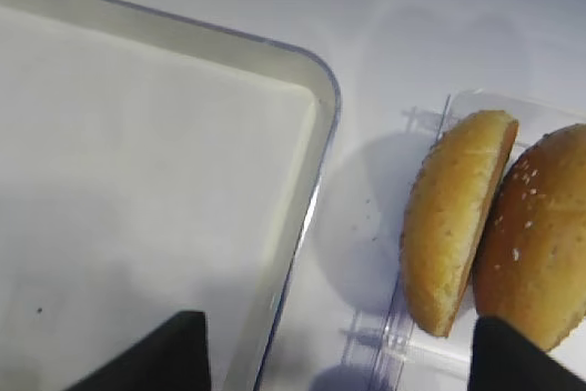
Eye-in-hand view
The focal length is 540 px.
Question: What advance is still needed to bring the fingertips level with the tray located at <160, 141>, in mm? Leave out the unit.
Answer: 192

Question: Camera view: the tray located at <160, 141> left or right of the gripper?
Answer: left

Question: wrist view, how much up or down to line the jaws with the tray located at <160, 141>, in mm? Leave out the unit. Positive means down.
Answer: -4

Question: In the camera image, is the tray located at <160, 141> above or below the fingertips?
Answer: above

